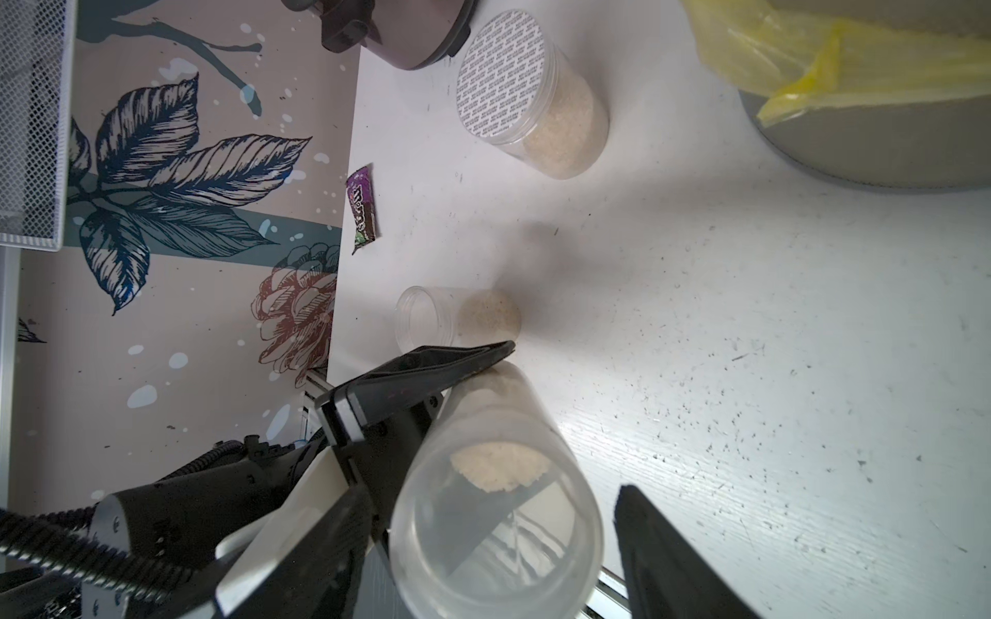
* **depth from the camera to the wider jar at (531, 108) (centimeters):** 24
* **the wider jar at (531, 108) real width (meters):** 0.08
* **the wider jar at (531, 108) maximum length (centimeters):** 14
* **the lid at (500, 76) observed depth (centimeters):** 26
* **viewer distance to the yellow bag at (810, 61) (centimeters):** 11
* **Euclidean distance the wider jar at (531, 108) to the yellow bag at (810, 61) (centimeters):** 16
